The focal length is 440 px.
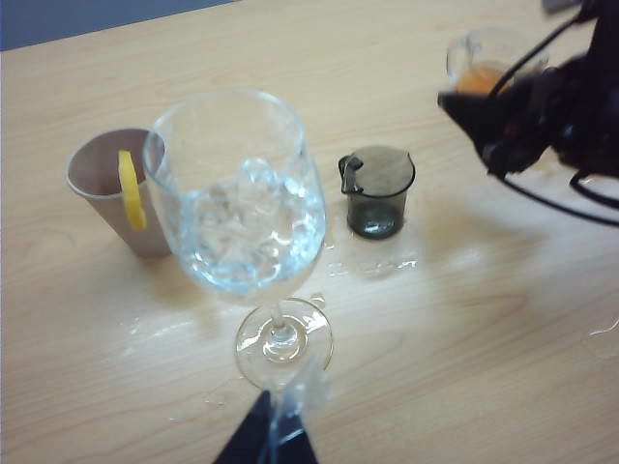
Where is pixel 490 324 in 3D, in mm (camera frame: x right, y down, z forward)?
(131, 69, 334)

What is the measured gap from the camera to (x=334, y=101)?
505 mm

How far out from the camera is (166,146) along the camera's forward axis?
0.186 meters

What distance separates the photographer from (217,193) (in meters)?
0.189

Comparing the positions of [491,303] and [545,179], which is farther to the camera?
[545,179]

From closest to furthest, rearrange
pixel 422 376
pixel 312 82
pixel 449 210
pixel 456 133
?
pixel 422 376 → pixel 449 210 → pixel 456 133 → pixel 312 82

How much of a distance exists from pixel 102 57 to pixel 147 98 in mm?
124

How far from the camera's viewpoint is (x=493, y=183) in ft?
1.371

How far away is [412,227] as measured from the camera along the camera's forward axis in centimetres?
39.2

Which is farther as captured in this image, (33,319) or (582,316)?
(33,319)

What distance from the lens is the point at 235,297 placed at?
20.5 cm

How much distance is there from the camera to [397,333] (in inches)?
13.13

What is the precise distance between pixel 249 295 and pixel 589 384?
25.3 centimetres

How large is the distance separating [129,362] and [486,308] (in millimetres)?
276

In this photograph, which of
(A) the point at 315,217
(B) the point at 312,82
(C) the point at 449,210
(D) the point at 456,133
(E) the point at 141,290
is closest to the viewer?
(A) the point at 315,217

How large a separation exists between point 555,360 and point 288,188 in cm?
24.5

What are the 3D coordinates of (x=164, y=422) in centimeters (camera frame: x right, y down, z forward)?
(-10.6, 13.1, 30.5)

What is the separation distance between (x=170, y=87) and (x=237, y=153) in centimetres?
38.8

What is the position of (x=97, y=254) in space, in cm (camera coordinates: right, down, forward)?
(-19.7, 1.9, 39.3)

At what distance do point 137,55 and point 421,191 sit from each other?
1.393 ft

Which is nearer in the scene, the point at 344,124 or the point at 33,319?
the point at 33,319

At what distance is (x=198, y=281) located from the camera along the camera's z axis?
208mm

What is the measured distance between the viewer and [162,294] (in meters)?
0.365
